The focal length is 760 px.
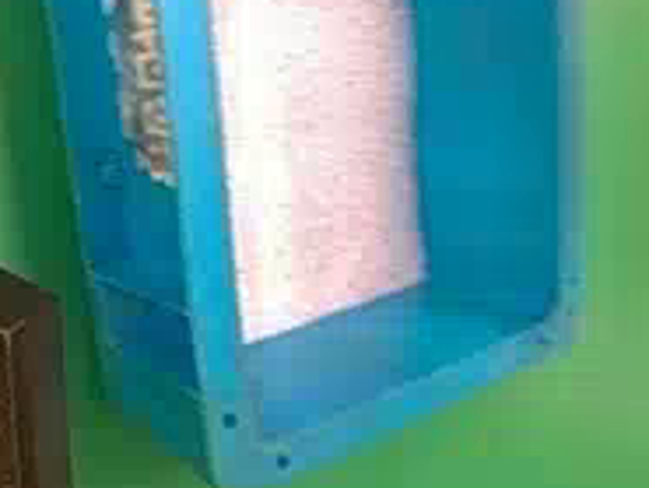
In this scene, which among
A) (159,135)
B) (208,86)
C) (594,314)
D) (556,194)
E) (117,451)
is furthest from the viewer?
(594,314)

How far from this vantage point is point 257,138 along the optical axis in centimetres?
38.4

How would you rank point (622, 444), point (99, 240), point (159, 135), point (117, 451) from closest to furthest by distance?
1. point (159, 135)
2. point (99, 240)
3. point (117, 451)
4. point (622, 444)

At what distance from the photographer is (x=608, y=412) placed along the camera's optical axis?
67.1 centimetres

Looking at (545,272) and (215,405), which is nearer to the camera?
(215,405)

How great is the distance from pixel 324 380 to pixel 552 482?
1.164ft

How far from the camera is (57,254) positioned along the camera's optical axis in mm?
337

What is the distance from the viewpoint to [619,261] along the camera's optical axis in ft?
2.13

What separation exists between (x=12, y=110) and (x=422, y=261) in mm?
261

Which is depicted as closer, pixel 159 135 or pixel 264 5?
pixel 159 135

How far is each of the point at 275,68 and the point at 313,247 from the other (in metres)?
0.10

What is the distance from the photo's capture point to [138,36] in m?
0.29

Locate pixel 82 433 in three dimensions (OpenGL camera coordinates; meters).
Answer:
(-0.119, -0.093, -0.358)

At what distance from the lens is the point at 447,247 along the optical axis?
460mm

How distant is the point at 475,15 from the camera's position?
41.2 cm

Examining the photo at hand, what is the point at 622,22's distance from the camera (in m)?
0.61

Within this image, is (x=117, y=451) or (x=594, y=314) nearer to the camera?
(x=117, y=451)

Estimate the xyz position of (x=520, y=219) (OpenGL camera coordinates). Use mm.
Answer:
(102, 13, -420)

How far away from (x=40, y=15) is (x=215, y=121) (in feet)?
0.38

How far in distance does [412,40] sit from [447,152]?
0.07m

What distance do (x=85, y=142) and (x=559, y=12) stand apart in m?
0.23

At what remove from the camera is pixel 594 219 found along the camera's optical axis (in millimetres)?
617

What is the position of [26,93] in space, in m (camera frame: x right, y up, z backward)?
(-0.130, 0.066, -0.317)
